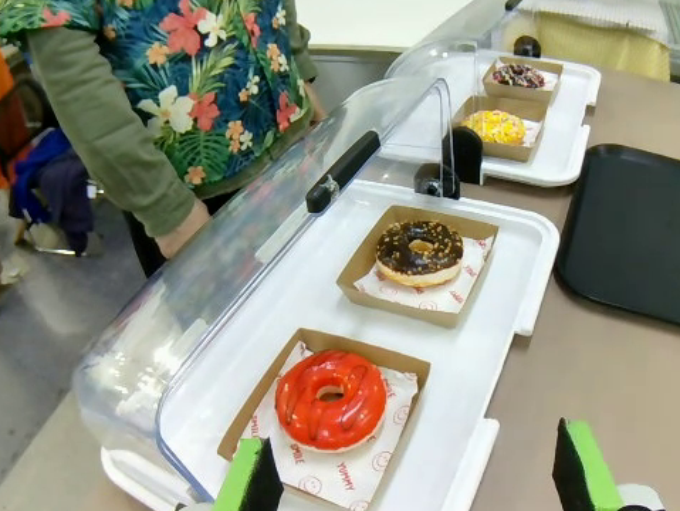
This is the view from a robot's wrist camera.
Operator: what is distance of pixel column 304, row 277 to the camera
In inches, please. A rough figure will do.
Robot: about 23 inches
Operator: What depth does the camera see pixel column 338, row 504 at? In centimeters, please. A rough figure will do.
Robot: about 36 centimeters
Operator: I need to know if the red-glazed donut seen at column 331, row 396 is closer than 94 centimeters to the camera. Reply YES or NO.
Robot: YES
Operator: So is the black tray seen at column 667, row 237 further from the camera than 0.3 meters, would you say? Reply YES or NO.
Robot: YES
